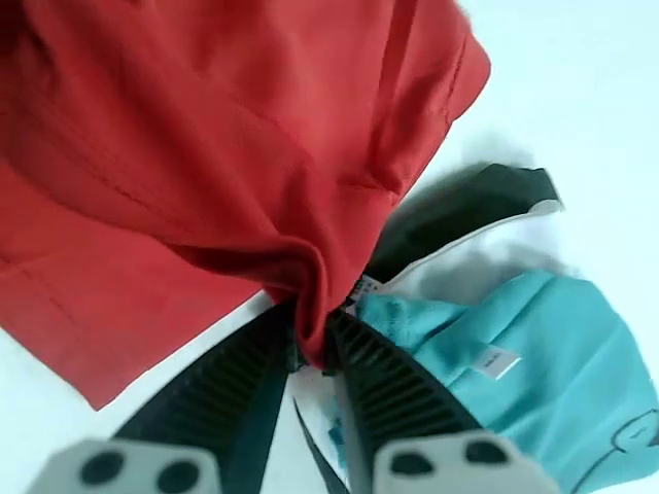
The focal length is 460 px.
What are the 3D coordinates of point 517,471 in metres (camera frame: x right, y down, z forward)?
(0.027, 0.034, 0.071)

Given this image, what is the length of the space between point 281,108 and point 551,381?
0.502ft

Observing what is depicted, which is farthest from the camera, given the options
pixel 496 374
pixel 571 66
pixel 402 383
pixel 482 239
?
pixel 571 66

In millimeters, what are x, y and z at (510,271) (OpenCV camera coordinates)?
(79, 11, 216)

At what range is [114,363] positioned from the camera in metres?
0.193

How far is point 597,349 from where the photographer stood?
8.04 inches

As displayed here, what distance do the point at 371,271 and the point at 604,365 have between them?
0.111 m

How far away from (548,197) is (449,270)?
0.232 ft

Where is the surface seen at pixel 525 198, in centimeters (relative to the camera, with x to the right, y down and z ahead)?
(9.2, -2.4, 23.0)

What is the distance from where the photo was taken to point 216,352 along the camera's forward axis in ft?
0.355

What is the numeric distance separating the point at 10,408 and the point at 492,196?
229 millimetres

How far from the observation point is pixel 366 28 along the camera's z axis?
188mm

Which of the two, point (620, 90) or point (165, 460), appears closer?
point (165, 460)

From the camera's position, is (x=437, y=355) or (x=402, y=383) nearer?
(x=402, y=383)

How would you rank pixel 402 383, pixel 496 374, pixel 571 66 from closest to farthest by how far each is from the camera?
pixel 402 383 → pixel 496 374 → pixel 571 66

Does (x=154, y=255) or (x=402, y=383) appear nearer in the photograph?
(x=402, y=383)

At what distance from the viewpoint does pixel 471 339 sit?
0.186 meters

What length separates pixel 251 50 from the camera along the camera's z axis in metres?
0.172

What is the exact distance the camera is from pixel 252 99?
174 millimetres

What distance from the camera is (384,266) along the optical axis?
220 mm

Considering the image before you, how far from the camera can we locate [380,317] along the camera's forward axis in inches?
7.23

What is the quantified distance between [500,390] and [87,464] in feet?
0.515

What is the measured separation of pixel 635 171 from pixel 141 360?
29.9 centimetres
